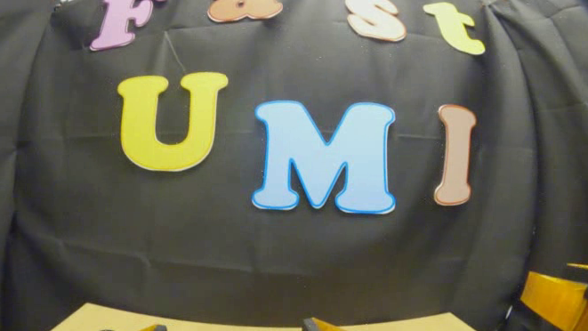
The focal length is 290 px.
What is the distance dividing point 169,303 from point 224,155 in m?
0.536

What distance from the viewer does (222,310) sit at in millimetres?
695

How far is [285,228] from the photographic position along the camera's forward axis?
742 millimetres

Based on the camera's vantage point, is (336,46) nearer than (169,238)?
No

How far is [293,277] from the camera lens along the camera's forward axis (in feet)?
2.366

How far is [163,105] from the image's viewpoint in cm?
80.0

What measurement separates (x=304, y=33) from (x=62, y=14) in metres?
1.088

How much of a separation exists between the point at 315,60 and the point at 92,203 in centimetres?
87.2

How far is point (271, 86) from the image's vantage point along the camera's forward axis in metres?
0.813

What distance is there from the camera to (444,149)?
0.777 metres

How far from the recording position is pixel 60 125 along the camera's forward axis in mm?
730

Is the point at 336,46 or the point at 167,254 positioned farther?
the point at 336,46

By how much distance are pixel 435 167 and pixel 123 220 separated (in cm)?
95.5

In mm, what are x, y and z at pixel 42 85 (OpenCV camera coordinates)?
(-940, -403, 735)

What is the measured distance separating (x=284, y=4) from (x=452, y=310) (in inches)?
51.43

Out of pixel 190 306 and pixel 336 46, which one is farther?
pixel 336 46

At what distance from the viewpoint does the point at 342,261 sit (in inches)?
28.78

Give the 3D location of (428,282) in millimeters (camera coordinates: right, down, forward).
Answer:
(438, 380, 733)

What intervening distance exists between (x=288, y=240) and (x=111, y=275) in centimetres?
57.5

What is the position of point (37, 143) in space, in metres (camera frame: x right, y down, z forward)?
(-0.902, -0.124, 0.705)

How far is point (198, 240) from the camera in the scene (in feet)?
2.388
